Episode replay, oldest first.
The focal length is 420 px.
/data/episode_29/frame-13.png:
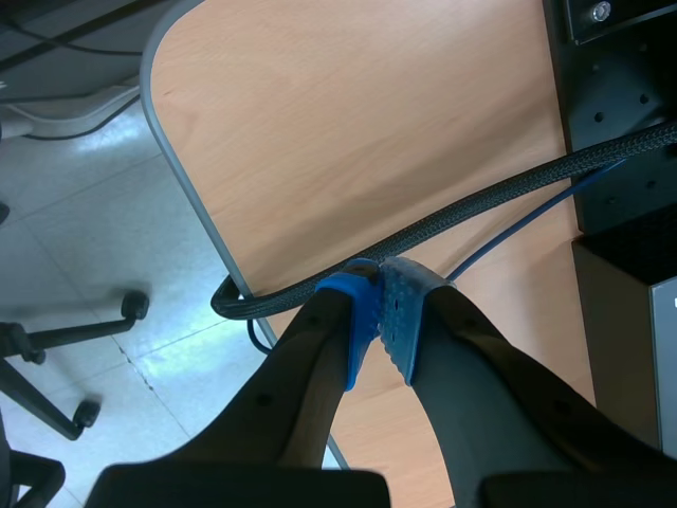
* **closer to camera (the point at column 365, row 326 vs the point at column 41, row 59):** point at column 365, row 326
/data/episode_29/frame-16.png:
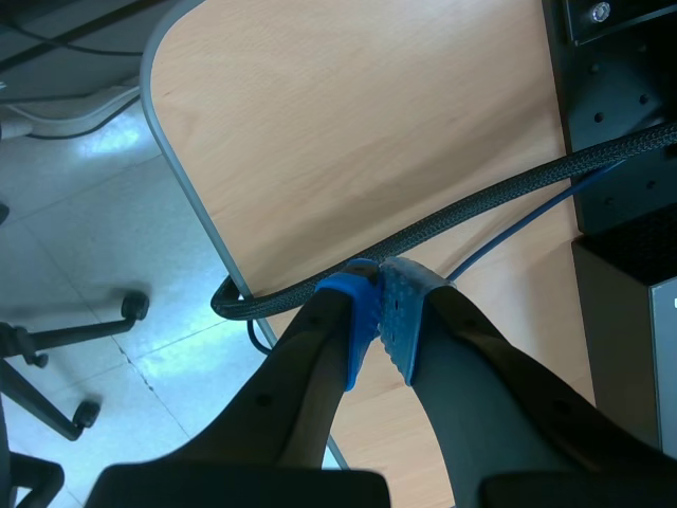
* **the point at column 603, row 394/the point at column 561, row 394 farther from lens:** point at column 603, row 394
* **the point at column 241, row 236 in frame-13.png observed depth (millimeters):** 280
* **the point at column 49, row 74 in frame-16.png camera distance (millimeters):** 546
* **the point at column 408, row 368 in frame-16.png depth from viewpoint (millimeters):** 111
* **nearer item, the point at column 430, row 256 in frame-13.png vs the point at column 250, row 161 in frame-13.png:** point at column 250, row 161 in frame-13.png
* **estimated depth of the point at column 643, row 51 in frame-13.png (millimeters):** 252
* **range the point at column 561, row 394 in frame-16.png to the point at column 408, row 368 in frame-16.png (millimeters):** 47
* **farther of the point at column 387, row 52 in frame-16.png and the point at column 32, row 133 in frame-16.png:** point at column 32, row 133 in frame-16.png
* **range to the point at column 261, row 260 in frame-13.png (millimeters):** 288
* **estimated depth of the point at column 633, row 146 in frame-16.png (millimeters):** 243
